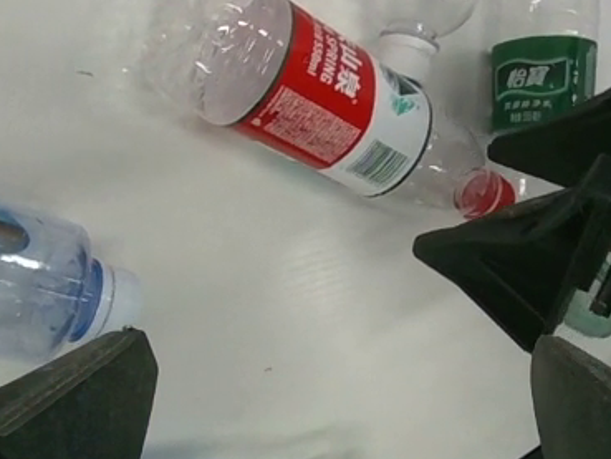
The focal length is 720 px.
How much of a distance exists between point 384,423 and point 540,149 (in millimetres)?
186

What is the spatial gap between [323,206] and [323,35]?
10.6 cm

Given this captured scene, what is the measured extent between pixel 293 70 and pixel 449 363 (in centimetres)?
24.4

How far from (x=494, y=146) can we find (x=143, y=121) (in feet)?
0.620

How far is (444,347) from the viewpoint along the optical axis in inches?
18.09

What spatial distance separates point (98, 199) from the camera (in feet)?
1.051

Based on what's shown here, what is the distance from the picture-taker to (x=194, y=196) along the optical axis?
0.347 meters

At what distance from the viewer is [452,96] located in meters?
0.452

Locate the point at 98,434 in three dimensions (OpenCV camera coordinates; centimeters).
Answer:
(-3.4, 3.4, 12.1)

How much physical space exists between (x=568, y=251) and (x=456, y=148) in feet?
0.529

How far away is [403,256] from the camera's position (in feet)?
1.418

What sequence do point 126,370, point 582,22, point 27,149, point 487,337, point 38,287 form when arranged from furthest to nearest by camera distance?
point 487,337 → point 582,22 → point 27,149 → point 38,287 → point 126,370

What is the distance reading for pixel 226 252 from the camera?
0.359 m

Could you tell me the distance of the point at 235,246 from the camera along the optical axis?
1.188ft

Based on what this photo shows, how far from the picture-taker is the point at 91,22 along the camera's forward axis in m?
0.315

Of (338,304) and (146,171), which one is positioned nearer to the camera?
(146,171)

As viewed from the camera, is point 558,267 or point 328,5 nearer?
point 558,267

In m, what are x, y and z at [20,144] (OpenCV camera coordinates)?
(-0.114, -0.033, 0.300)

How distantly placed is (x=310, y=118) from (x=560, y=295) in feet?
0.424

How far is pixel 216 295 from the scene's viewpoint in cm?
35.6

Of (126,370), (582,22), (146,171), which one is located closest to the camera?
(126,370)

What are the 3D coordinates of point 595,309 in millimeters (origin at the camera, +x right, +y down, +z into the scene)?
(131, 36, 313)
